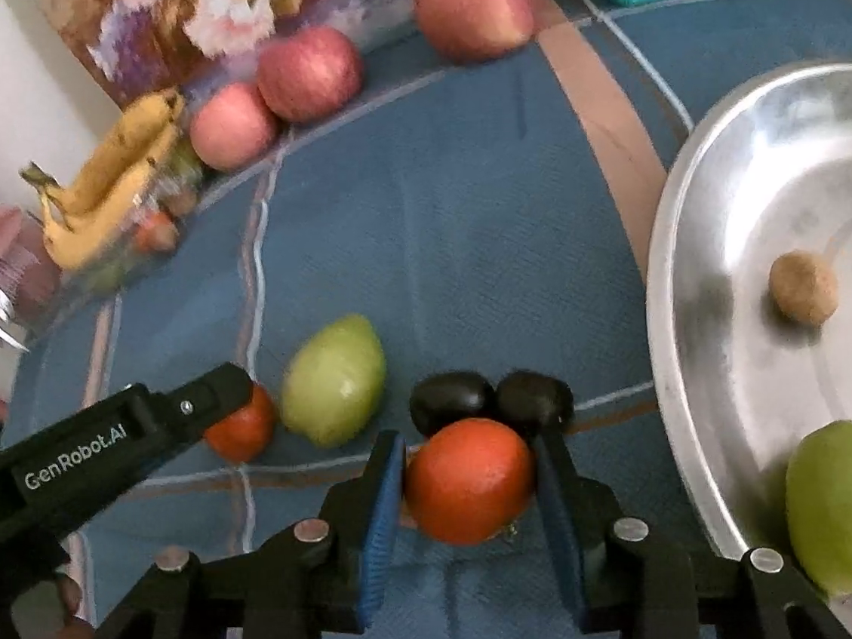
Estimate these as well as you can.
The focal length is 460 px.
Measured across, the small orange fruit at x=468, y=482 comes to 3.5 centimeters.
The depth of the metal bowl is 13.0 centimeters.
